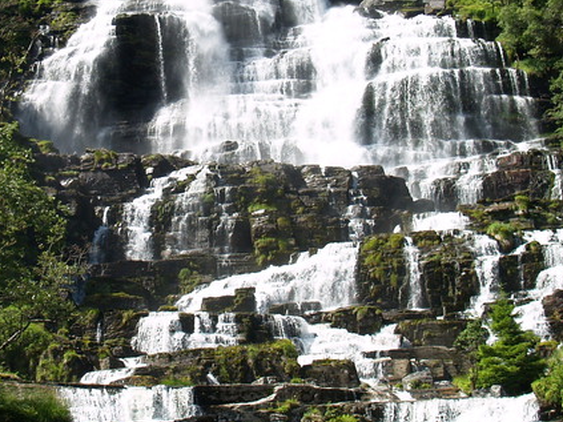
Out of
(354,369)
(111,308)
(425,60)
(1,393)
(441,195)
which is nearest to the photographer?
(1,393)

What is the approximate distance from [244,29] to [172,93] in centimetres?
626

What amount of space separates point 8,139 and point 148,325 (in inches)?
293

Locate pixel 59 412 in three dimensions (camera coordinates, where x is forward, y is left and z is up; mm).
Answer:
(17771, 4298, -3860)

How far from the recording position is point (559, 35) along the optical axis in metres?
47.0

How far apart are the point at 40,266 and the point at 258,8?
124 feet

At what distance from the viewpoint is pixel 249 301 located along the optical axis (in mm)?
30306

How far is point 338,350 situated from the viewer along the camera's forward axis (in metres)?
26.4

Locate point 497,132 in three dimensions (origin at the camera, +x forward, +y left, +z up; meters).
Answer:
(43.25, -9.79, 3.67)

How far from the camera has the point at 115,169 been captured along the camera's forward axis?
39.0 meters

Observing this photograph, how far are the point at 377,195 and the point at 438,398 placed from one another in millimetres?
16165

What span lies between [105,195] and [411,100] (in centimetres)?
1503

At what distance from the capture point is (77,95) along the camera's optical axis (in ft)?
151

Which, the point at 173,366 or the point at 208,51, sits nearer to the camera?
the point at 173,366

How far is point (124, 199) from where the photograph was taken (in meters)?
37.7

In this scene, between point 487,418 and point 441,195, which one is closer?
point 487,418

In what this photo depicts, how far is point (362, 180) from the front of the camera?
3716cm

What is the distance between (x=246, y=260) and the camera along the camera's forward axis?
3434 centimetres

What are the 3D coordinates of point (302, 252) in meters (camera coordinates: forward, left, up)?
(34.22, -0.73, -1.47)

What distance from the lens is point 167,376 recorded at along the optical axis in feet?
78.4

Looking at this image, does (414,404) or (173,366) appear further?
(173,366)

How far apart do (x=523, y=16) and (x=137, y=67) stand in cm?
1979

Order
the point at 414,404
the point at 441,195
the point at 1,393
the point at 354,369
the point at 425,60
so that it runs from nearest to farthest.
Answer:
the point at 1,393, the point at 414,404, the point at 354,369, the point at 441,195, the point at 425,60
